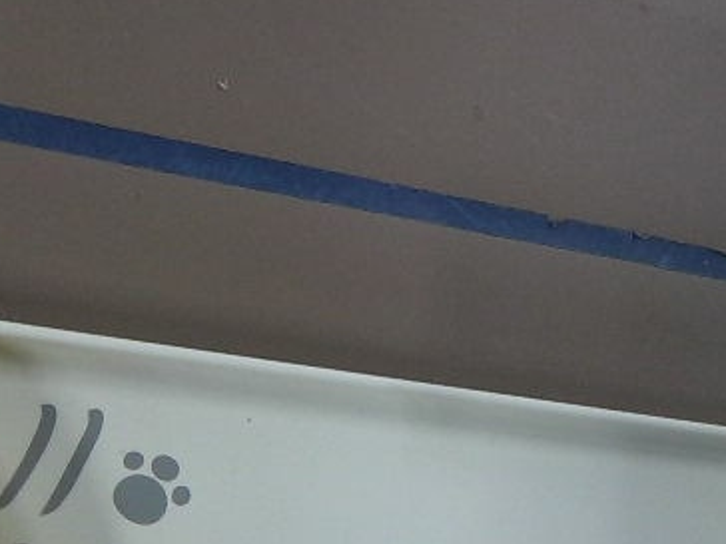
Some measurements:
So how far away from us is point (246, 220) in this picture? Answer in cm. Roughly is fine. Roughly 27 cm.
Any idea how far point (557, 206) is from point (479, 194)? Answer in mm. The distance is about 27 mm.
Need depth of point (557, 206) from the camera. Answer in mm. Approximately 292 mm.
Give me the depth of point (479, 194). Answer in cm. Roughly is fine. Around 29 cm.
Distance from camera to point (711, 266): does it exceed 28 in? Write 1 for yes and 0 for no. 0
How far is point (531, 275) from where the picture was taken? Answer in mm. Maybe 288 mm.
